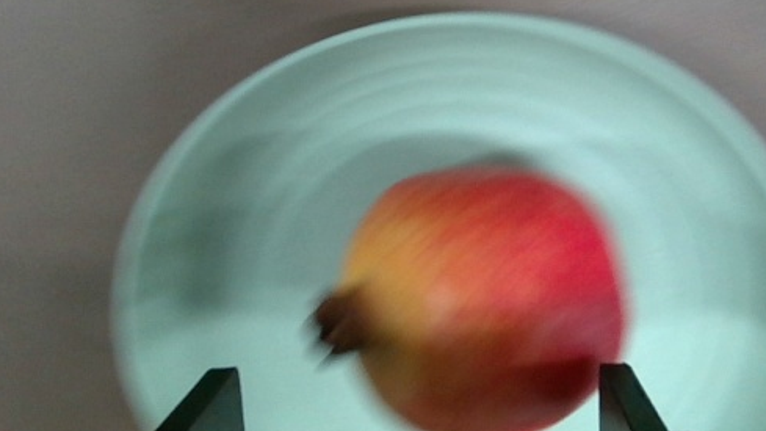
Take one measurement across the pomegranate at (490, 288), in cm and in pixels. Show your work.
True size ~ 7.6 cm
Edges: (397, 413), (567, 186)
Apparent size = sqrt((567 - 397)**2 + (413 - 186)**2) = 284 px
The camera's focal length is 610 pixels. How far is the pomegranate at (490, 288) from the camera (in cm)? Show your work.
Depth = focal length * true size / apparent size = 610 * 7.6 / 284 = 16.3 cm
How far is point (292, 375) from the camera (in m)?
0.227
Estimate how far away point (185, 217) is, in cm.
19.8
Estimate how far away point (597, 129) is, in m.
0.195
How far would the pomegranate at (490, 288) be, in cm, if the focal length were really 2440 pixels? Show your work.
Depth = focal length * true size / apparent size = 2440 * 7.6 / 284 = 65.3 cm
